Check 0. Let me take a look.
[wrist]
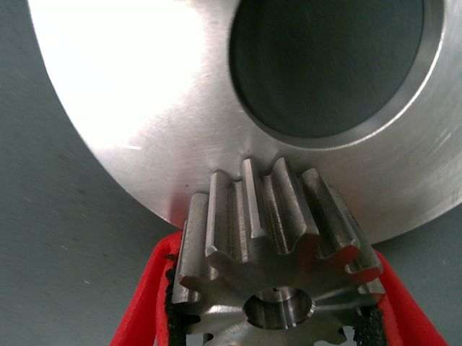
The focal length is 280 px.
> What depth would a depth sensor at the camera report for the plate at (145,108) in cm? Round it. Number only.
7
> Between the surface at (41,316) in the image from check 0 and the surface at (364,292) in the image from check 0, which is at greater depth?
surface at (41,316) in the image from check 0
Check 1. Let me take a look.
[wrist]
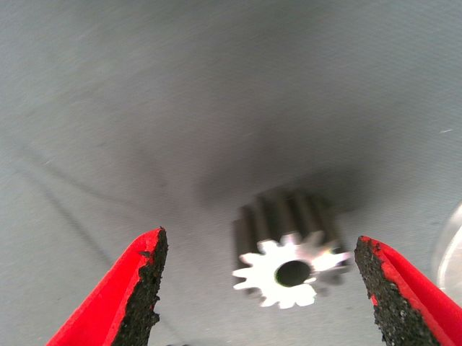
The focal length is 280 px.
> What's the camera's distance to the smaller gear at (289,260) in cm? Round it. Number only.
10
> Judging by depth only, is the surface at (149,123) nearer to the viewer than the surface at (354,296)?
Yes.
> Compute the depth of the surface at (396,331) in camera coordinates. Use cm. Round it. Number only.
7
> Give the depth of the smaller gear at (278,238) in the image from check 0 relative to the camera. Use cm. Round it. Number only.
6
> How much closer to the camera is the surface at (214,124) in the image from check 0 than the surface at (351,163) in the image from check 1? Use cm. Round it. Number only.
3
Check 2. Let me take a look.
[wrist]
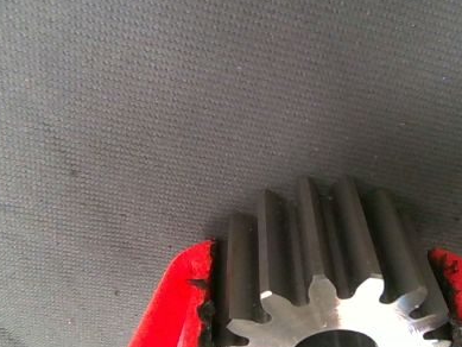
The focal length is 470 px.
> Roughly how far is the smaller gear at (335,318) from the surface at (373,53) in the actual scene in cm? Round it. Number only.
4
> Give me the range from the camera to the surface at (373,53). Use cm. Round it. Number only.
7
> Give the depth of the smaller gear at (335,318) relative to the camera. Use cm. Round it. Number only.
7
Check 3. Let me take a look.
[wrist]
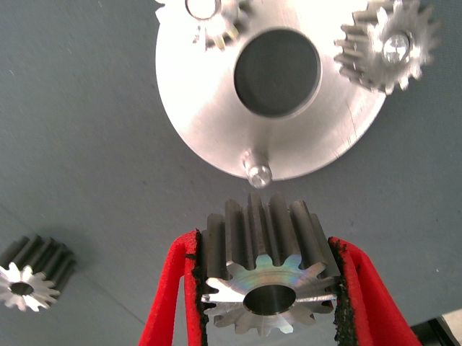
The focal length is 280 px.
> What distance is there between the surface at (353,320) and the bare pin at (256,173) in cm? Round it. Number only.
12
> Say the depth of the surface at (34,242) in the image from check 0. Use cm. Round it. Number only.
11
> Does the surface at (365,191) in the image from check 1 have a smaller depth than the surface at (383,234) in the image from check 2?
No.
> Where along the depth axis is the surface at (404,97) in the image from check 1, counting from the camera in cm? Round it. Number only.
10
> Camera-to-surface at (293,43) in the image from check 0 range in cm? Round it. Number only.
7
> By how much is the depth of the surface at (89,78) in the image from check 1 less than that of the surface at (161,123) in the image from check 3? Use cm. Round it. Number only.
9
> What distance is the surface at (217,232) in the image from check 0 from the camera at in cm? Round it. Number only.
6
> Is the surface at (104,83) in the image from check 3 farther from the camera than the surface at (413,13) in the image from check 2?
Yes.
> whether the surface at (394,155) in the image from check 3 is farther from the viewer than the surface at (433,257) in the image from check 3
No.
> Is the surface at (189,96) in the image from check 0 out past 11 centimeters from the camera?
No.
